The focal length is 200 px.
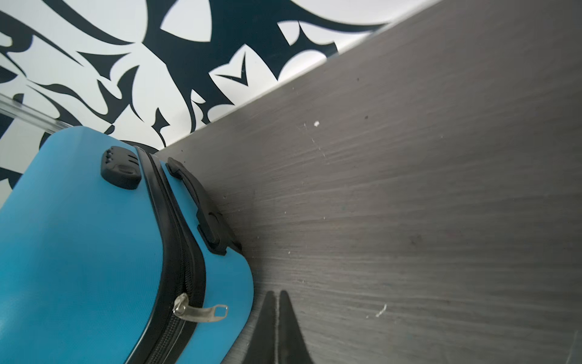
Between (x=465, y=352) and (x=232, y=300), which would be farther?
(x=232, y=300)

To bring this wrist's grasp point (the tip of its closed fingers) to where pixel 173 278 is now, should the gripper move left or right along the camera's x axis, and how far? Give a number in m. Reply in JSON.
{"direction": "left", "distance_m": 0.077}

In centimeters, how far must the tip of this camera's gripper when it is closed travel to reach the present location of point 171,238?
11.6

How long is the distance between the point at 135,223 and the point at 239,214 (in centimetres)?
15.6

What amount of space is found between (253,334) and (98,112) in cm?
71.1

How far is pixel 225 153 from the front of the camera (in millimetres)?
396

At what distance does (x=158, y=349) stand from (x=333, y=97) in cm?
30.7

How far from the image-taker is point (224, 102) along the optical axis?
46.4 cm

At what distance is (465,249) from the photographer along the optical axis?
0.150m

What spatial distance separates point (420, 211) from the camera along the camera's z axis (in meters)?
0.175

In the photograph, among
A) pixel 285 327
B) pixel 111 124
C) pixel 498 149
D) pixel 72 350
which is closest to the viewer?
pixel 285 327

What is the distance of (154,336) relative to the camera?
0.455ft

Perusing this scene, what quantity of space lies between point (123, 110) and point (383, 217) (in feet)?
2.094

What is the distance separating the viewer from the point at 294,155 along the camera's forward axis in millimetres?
288

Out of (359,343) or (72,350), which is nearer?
(72,350)

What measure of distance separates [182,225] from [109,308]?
0.076 metres

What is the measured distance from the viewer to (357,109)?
0.253 metres

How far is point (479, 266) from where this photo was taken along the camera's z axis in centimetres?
14.3

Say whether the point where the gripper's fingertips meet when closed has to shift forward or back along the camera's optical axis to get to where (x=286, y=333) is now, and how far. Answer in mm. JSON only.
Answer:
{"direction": "back", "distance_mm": 27}

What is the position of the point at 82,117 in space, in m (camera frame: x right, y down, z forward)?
(-0.552, -0.173, 0.574)

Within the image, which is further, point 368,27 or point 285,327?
point 368,27

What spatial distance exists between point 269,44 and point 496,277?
0.381 m

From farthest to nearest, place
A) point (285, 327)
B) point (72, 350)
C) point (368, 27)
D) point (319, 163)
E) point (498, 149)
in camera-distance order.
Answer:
point (368, 27)
point (319, 163)
point (498, 149)
point (72, 350)
point (285, 327)

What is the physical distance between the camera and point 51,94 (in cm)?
50.4

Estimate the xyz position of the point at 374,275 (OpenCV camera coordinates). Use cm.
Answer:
(8.3, 7.5, 17.7)

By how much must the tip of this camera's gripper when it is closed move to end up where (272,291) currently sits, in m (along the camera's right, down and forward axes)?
(-0.006, 0.062, 0.133)

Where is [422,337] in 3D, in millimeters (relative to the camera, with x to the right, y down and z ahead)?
(103, 104, 146)
